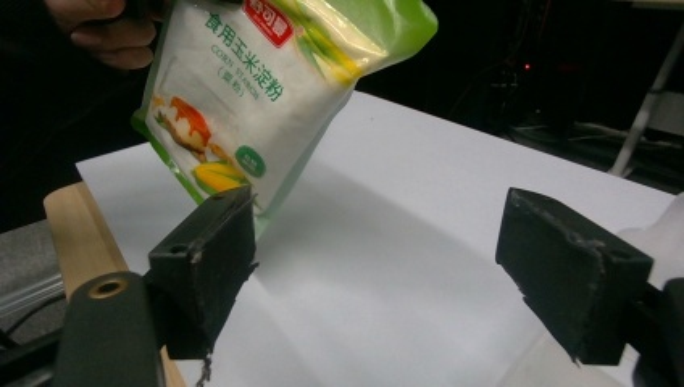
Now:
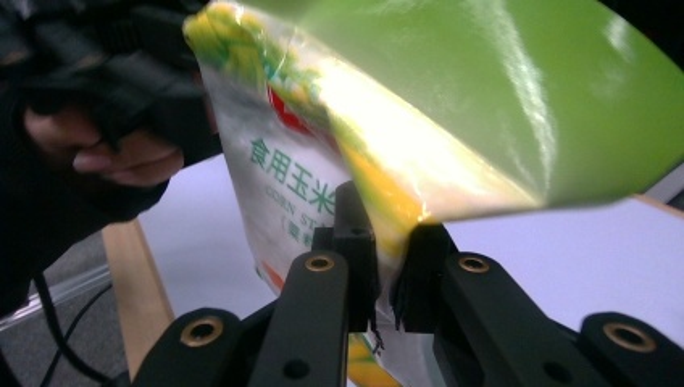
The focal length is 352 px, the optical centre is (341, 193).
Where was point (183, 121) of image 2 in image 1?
out of view
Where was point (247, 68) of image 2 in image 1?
out of view
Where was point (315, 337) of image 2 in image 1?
on the gripper
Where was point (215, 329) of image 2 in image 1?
on the gripper
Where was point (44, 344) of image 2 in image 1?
out of view
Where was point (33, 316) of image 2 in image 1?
out of view
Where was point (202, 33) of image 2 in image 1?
out of view
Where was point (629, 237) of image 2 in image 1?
[553, 183]
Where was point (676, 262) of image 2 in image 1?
[590, 197]
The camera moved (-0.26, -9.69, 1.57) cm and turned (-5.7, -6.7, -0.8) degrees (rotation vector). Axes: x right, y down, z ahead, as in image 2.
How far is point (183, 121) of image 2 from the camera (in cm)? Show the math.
Same point in image 1: out of view, so can't triangulate
Depth by eye: about 11.4 cm
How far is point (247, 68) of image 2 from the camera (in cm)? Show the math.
Same point in image 1: out of view, so can't triangulate
Depth by eye: about 10.8 cm
